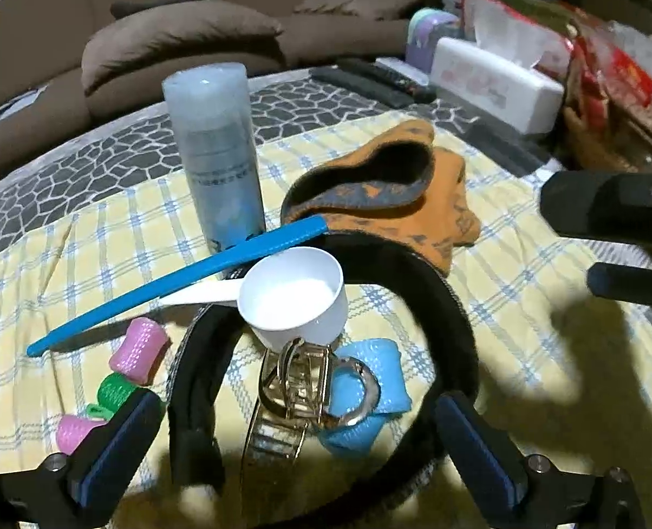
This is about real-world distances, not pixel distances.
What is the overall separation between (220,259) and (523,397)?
174 millimetres

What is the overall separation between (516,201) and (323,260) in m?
0.214

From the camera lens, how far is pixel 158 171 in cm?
27.6

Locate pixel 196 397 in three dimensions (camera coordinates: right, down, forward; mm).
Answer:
(-54, 56, 125)

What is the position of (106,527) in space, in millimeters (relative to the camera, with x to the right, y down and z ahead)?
(-98, 118, 90)

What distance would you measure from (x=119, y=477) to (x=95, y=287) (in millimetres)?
160

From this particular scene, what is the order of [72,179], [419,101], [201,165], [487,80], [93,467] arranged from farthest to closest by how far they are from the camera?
[419,101]
[487,80]
[72,179]
[201,165]
[93,467]

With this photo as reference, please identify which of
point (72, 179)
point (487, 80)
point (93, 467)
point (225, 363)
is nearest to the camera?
point (93, 467)

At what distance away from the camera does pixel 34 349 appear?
141 mm

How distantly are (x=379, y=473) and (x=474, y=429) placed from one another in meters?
0.049

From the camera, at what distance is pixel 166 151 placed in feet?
0.988

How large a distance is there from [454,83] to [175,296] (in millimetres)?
428

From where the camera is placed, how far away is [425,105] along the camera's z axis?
40.1 centimetres

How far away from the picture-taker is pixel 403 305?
184mm

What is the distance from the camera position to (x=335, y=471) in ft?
0.406

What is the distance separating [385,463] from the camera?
126 millimetres

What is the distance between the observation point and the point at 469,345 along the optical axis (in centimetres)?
13.2

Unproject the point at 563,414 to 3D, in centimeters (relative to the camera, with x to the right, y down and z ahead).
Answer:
(13.7, 7.9, 13.9)

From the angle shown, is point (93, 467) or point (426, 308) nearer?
point (93, 467)

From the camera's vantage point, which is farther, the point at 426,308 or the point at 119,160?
the point at 119,160

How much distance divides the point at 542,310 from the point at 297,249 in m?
0.163

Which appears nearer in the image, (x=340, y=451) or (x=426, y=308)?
(x=340, y=451)

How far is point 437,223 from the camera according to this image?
0.186 m
